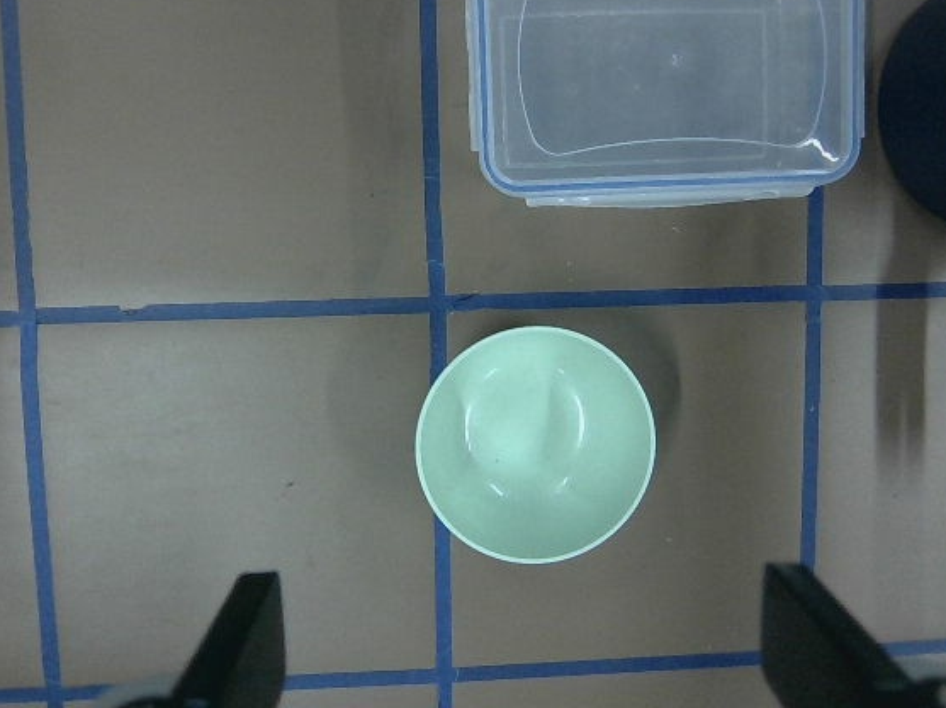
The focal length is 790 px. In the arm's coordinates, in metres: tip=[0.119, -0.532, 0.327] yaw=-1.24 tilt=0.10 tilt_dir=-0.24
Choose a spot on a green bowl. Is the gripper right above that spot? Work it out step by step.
Green bowl: at (535, 427)
Where the gripper would land: (453, 388)
Offset right in the picture ≈ 0.052 m
Offset up in the picture ≈ -0.028 m
Picture right, in the arm's axes = (cos(yaw), sin(yaw)) = (cos(-1.24), sin(-1.24)) = (0.325, -0.946)
Picture up, in the arm's axes = (-sin(yaw), cos(yaw)) = (0.946, 0.325)
Move = offset right × picture right + offset up × picture up = 0.052 × (0.325, -0.946) + (-0.028) × (0.946, 0.325) = (-0.010, -0.058) m
New position = tip + move = (0.119, -0.532) + (-0.010, -0.058) = (0.109, -0.590) m
Distance to move = √((-0.010)² + (-0.058)²) = 0.059 m
Lined up (within 0.02 m)? 0.059 ≥ 0.02, so no
